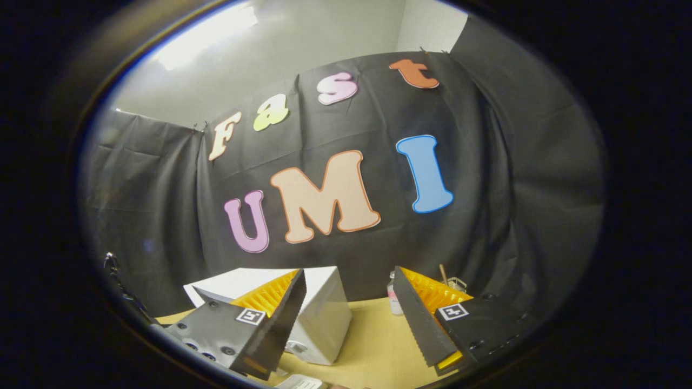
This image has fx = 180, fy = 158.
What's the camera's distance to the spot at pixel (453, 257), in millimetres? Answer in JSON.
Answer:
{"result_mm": 517}
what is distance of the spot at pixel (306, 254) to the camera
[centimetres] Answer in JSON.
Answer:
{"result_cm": 62.6}
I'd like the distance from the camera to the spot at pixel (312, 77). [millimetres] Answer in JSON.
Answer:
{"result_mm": 701}
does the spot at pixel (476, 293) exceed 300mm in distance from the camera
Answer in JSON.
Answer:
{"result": true}
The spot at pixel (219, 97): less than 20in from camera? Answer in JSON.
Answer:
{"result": false}
